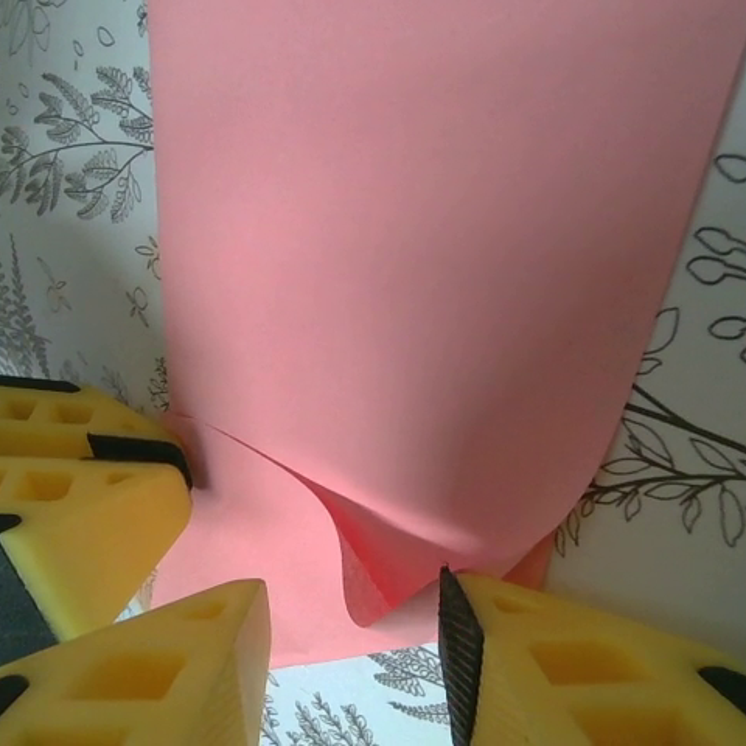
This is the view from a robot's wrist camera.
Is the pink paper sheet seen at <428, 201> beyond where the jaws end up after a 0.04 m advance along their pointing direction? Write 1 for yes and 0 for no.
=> 0
